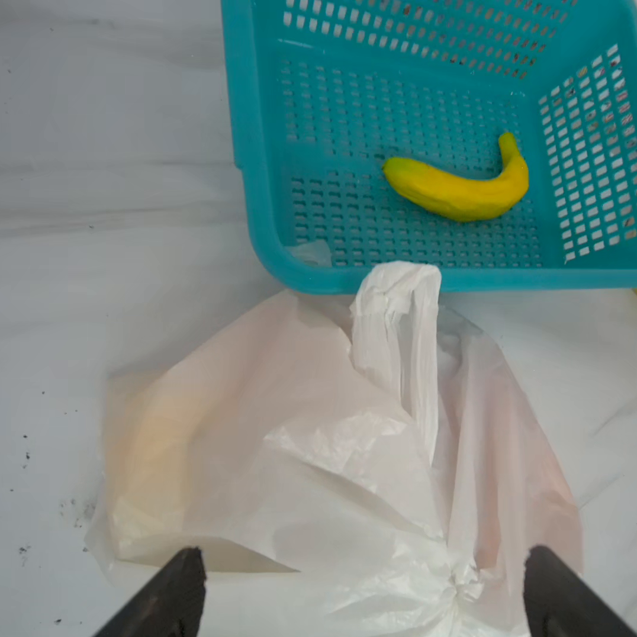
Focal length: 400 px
Seen from the camera, to align the gripper with the banana, should I move the banana right or left?
a: right
b: left
b
If the goal is to get the banana farther from the photo's vertical midline, should I tap its left or right side?
a: right
b: left
b
